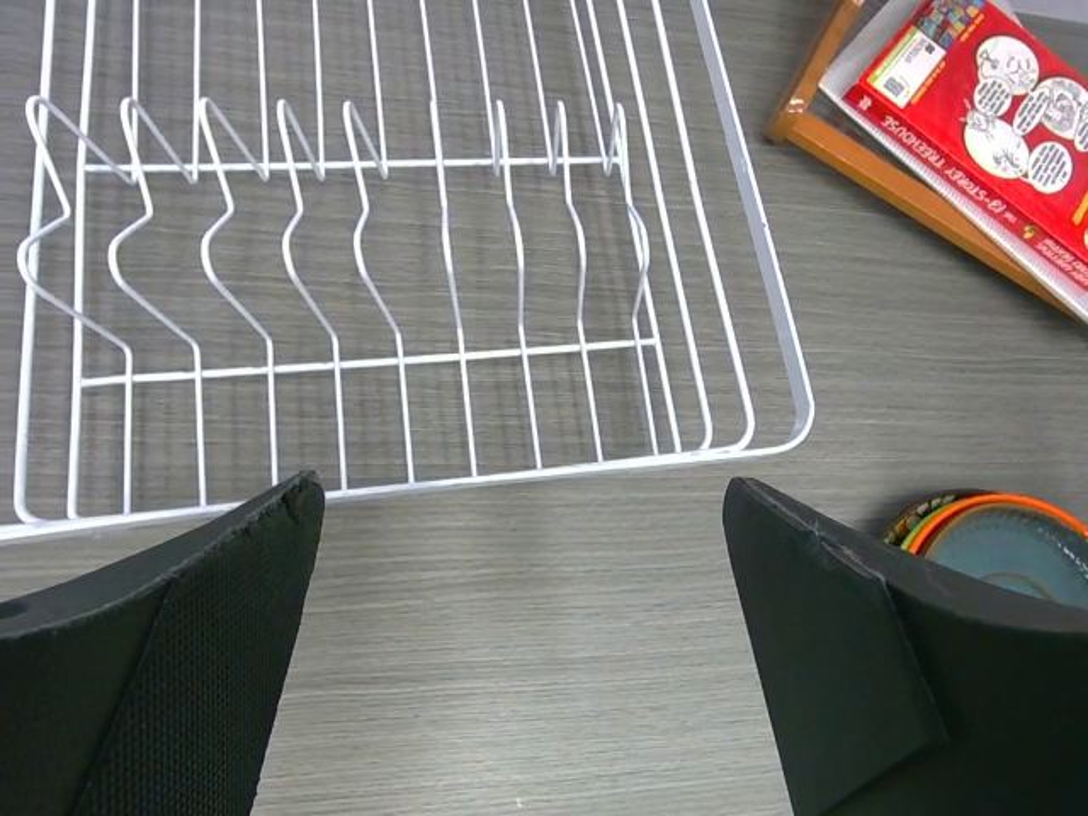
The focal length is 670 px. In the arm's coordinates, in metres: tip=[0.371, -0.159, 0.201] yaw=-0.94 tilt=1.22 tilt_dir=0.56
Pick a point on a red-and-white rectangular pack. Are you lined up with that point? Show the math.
Red-and-white rectangular pack: pixel (964, 89)
Where the gripper would land if it went straight down: (461, 574)
Offset right in the picture ≈ 0.302 m
Offset up in the picture ≈ 0.300 m
Picture right, in the arm's axes = (cos(yaw), sin(yaw)) = (cos(-0.94), sin(-0.94)) = (0.590, -0.808)
Picture up, in the arm's axes = (-sin(yaw), cos(yaw)) = (0.808, 0.590)
Move = offset right × picture right + offset up × picture up = 0.302 × (0.590, -0.808) + 0.300 × (0.808, 0.590) = (0.421, -0.067) m
Target = tip + move = (0.371, -0.159) + (0.421, -0.067) = (0.792, -0.226) m
Length of the move = √(0.421² + (-0.067)²) = 0.426 m
Lined up (within 0.02 m)? 0.426 ≥ 0.02, so no
